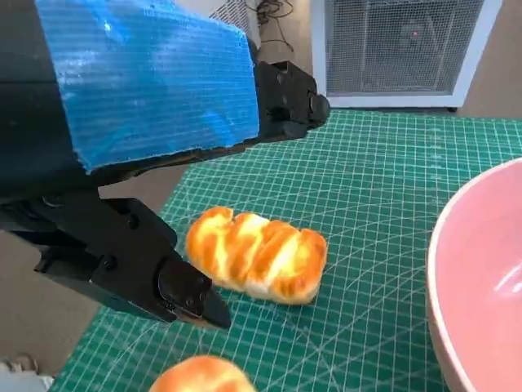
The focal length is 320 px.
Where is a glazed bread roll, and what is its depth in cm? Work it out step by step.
Position in the image: (258, 256)
Opposite edges: (188, 236), (320, 274)
Apparent size = √((320 − 188)² + (274 − 236)²) = 137 px
Physical size ≈ 10.6 cm
Depth = focal length × physical size ÷ apparent size = 320 × 10.6 ÷ 137 = 24.8 cm
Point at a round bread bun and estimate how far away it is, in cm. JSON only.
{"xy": [201, 373], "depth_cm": 18.4}
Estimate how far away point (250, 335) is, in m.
0.235
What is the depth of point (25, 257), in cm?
130.1
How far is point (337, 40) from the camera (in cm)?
128.0
